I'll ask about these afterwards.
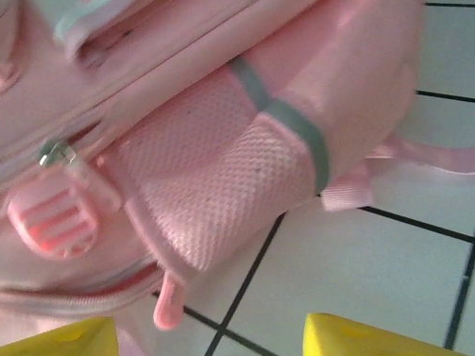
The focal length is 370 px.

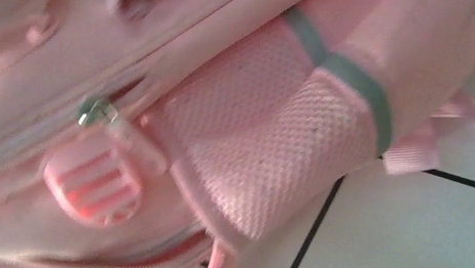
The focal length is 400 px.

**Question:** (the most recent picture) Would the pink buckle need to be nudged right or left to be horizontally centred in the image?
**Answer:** Right.

